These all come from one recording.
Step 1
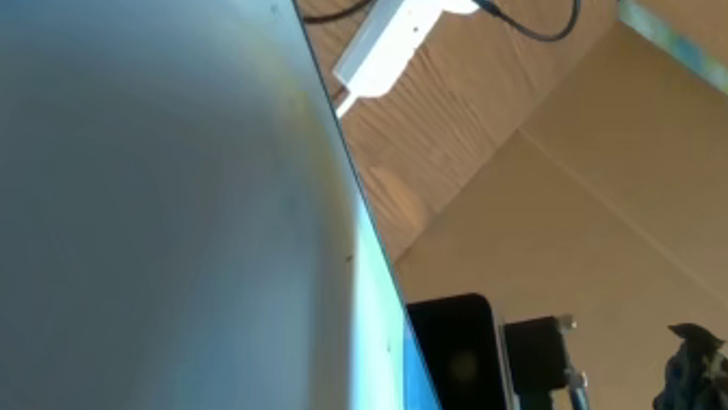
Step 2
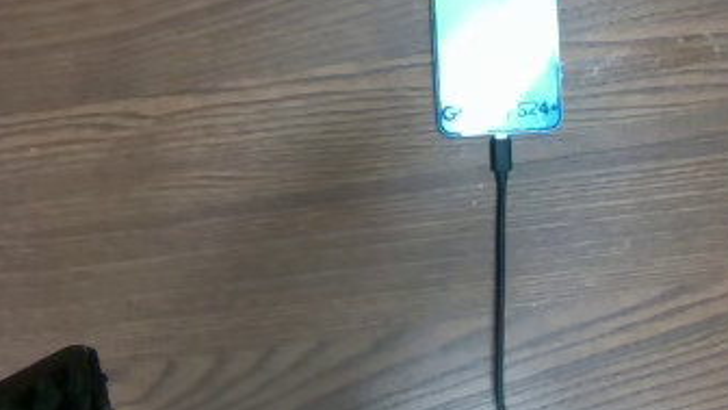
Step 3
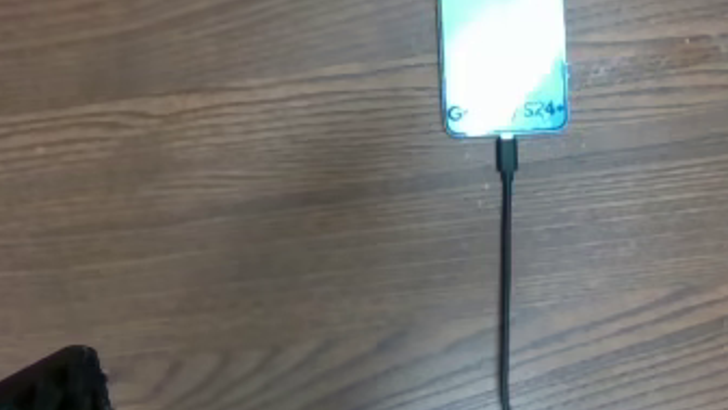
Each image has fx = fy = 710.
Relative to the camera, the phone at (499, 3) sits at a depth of 0.408 meters.
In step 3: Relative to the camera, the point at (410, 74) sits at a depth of 0.425 meters.
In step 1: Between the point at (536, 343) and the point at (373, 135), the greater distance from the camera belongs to the point at (373, 135).
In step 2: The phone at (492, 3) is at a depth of 0.409 meters.
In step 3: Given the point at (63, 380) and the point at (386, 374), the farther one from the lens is the point at (386, 374).
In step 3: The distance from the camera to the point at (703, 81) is 0.409 meters.
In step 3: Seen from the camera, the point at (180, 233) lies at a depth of 0.449 meters.
